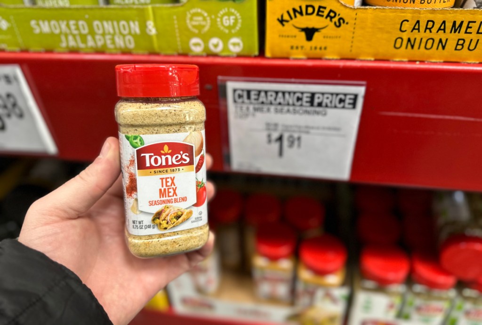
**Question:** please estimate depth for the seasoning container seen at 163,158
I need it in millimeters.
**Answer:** Around 339 millimeters.

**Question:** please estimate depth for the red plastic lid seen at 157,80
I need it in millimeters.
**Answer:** Around 324 millimeters.

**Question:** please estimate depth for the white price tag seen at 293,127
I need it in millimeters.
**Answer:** Around 393 millimeters.

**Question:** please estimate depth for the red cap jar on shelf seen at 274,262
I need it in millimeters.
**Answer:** Around 522 millimeters.

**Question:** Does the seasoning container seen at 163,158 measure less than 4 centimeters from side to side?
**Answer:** no

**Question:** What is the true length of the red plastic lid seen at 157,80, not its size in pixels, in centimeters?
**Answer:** Approximately 6.6 centimeters.

